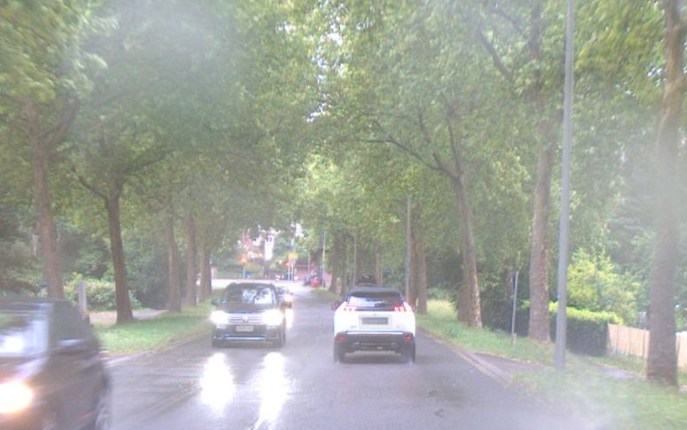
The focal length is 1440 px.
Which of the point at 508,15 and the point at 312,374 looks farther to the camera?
the point at 508,15

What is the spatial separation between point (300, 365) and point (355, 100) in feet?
71.0

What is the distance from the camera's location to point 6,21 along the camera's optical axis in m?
25.6

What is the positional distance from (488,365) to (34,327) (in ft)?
53.9

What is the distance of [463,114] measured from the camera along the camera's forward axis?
48.3 metres

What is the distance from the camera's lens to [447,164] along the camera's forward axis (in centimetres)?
5257

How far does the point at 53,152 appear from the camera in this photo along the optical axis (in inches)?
1982

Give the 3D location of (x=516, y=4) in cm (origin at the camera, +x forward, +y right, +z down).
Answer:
(3495, 421, -486)

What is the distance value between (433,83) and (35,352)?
2993 cm

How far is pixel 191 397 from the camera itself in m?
20.3

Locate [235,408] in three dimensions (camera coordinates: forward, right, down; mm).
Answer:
(18698, -1406, 2391)

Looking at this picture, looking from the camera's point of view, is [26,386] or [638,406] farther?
[638,406]

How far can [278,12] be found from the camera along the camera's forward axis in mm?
40973

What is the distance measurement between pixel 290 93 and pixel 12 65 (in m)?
28.4

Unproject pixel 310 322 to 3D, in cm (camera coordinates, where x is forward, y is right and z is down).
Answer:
(2975, -69, 213)

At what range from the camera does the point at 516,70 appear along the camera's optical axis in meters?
40.7

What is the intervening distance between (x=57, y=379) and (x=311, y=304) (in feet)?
57.7

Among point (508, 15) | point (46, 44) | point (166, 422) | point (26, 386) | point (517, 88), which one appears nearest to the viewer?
point (26, 386)

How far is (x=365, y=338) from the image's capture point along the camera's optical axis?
29.6 meters

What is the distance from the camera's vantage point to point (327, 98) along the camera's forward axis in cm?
5011

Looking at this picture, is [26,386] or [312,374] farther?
[312,374]

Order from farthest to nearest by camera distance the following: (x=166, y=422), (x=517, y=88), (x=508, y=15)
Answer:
(x=517, y=88)
(x=508, y=15)
(x=166, y=422)

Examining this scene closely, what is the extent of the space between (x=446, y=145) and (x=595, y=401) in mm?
35213
